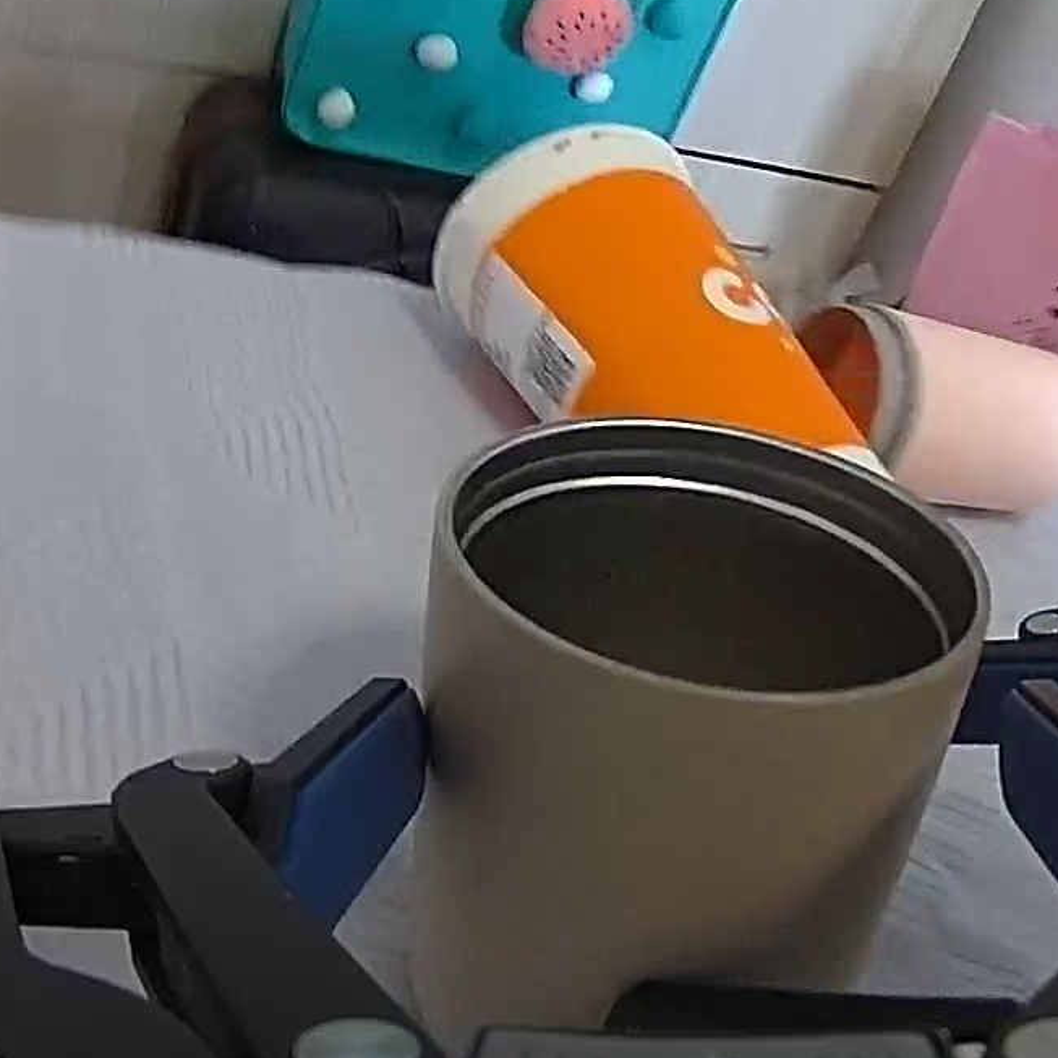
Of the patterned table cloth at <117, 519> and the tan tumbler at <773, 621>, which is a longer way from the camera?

The patterned table cloth.

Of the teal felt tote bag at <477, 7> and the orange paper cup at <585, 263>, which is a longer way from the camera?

The teal felt tote bag.

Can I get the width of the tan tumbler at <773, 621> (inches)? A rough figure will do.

Something like 2 in.

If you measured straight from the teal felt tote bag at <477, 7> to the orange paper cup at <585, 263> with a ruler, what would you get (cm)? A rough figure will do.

I'd say 52 cm.

